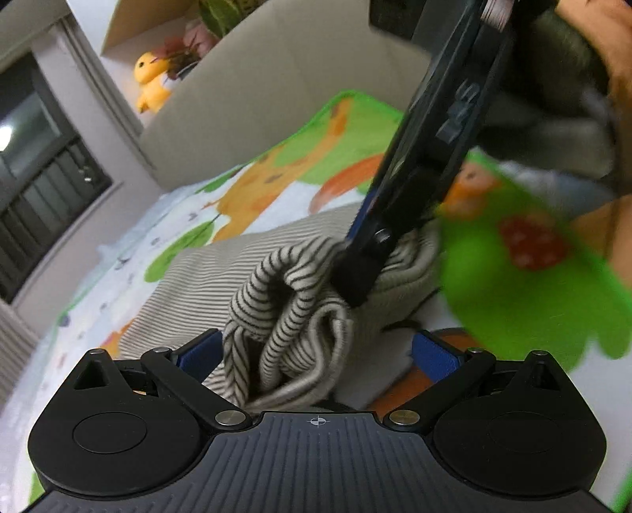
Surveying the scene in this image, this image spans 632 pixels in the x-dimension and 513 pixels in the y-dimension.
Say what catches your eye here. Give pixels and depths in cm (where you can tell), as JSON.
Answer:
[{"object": "beige headboard", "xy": [277, 99], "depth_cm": 57.0}, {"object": "yellow plush toy", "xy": [152, 81], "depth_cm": 98.4}, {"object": "window", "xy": [40, 178]}]

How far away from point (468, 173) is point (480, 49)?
20.4cm

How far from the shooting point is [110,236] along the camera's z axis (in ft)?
5.73

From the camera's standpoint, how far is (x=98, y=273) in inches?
33.31

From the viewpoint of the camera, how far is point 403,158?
9.2 centimetres

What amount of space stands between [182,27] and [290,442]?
73.33 inches

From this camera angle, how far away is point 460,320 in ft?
0.51

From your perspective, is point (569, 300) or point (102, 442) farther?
point (569, 300)

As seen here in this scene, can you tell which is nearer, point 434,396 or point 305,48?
point 434,396

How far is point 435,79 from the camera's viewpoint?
0.08 m

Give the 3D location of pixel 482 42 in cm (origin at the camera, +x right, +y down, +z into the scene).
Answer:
(5.6, -7.4, 6.7)

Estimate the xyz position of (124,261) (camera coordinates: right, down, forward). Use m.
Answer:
(-0.526, -0.001, 0.679)

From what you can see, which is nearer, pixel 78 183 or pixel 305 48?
pixel 305 48

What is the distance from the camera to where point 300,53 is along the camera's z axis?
45.6cm

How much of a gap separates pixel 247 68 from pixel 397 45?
1.155 feet

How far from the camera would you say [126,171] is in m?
1.76

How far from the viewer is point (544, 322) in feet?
0.41

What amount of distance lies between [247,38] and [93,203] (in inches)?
75.82
